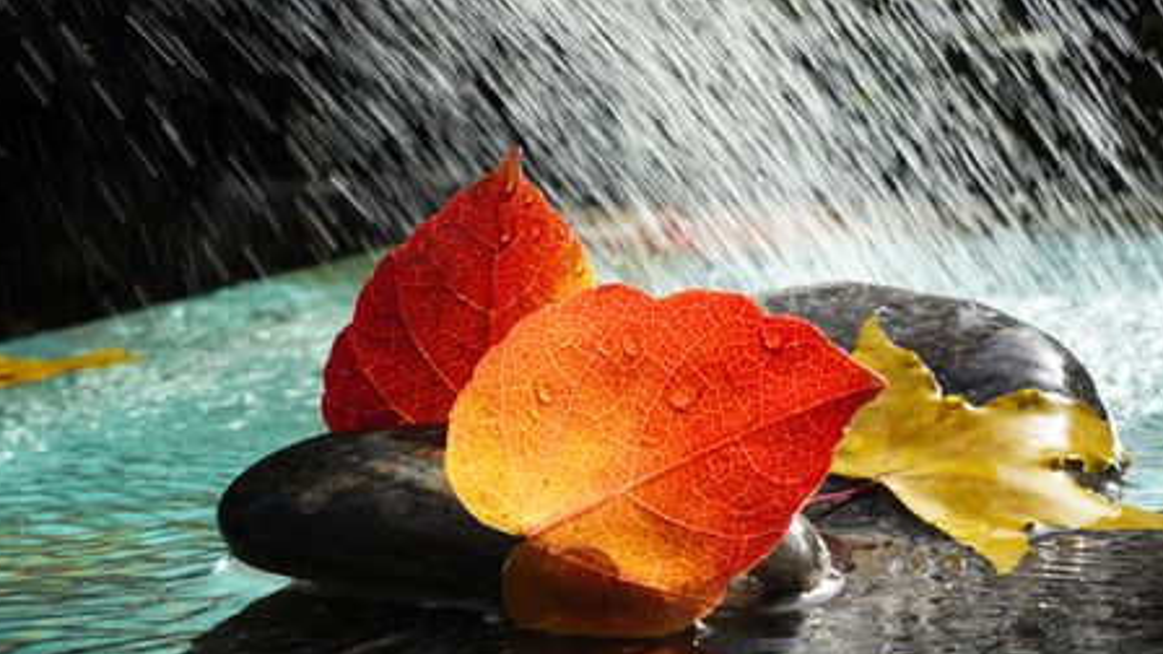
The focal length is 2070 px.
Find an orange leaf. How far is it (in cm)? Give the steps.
Location: (647, 452)
Edge pixels: (491, 525), (850, 359)
Size in pixels = sqrt((850 - 491)^2 + (525 - 359)^2) = 396 px
Actual size: about 6.7 cm
Distance from the camera = focal length * actual size / size in pixels = 2070 * 6.7 / 396 = 35.0 cm
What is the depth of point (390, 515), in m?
0.395
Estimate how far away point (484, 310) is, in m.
0.401
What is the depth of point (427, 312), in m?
0.405
